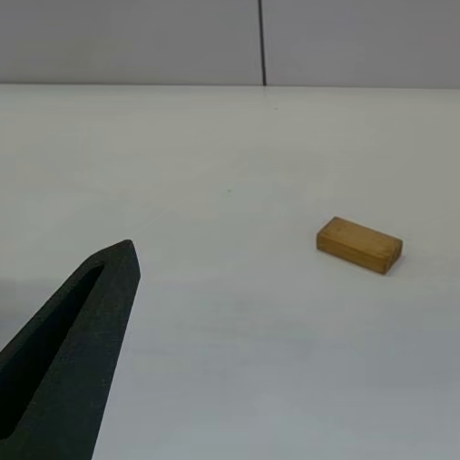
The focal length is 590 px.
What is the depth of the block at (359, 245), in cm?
45.0
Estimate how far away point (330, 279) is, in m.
0.42
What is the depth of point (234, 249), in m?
0.46
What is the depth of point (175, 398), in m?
0.34
